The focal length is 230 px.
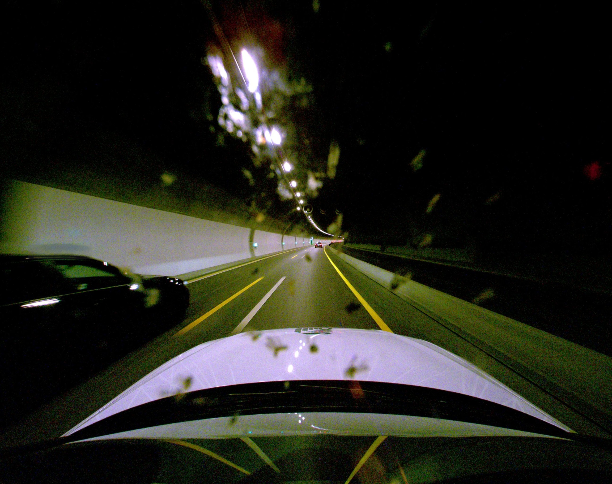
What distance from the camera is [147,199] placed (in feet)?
30.1

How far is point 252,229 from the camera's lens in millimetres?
24781

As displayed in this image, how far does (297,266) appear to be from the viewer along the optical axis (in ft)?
47.0

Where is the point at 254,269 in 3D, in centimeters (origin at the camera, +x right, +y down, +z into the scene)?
(-321, 162, 1312)

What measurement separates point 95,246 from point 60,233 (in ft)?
3.63

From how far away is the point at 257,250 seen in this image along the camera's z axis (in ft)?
88.7

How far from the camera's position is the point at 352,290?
22.8ft

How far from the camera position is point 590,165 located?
7.71m

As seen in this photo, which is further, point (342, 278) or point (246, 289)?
point (342, 278)

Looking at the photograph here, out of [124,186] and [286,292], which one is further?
[124,186]

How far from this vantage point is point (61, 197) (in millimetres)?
6203

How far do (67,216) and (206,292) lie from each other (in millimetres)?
4315

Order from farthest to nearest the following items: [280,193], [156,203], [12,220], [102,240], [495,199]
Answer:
[280,193], [495,199], [156,203], [102,240], [12,220]

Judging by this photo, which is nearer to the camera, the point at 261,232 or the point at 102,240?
the point at 102,240

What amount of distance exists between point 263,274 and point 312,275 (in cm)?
235

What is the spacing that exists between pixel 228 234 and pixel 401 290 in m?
15.4

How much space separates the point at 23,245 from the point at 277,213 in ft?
82.7

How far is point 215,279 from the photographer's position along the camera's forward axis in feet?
32.1

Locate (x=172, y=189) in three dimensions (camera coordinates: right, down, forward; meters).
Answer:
(-6.16, -2.24, 10.26)

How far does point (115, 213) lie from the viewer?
793 cm

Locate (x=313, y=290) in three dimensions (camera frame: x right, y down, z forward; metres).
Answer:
(0.11, 1.54, 7.21)

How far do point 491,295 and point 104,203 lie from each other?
11.9 metres

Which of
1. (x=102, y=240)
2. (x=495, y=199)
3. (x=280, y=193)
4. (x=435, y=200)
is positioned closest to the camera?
(x=102, y=240)
